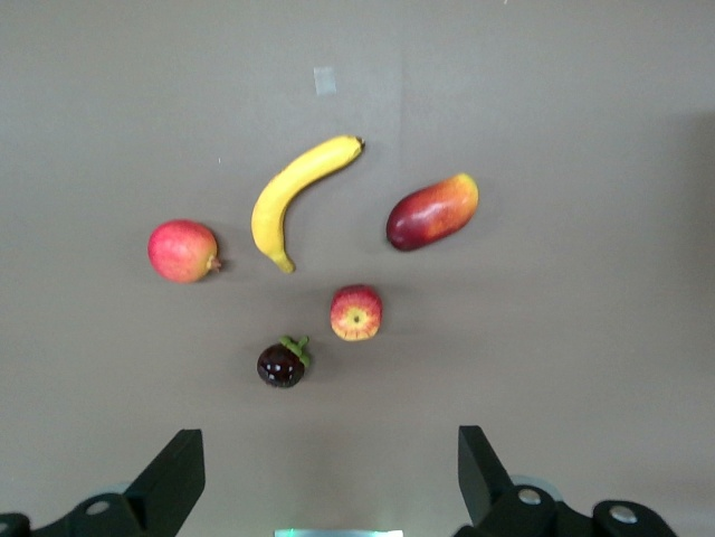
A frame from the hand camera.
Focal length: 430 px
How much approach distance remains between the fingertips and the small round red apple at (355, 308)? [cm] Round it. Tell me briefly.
35 cm or so.
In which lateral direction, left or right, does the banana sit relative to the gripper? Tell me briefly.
Left for the banana.
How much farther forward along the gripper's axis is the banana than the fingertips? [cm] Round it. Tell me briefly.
Around 35 cm forward.
